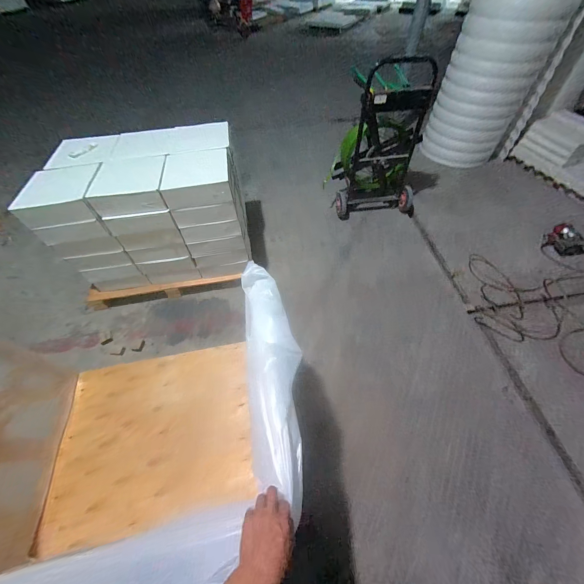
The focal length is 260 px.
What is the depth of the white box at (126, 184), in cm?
130.9
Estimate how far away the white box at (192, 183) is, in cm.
134.3
